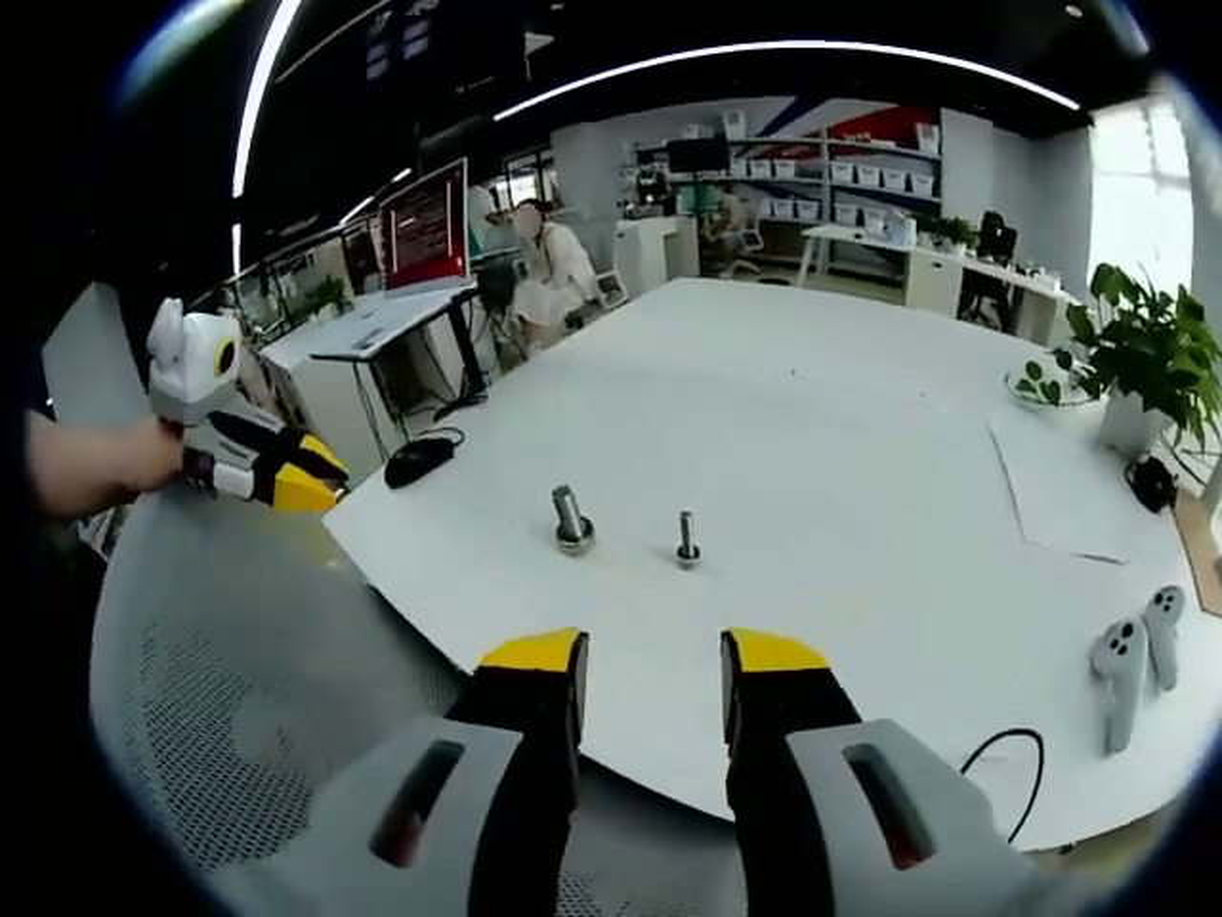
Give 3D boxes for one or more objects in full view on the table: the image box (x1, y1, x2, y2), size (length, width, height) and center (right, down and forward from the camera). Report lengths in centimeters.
- metal bolt: [552, 485, 594, 556], [3.3, 1.9, 6.6], [-3.7, 6.0, 35.5] cm

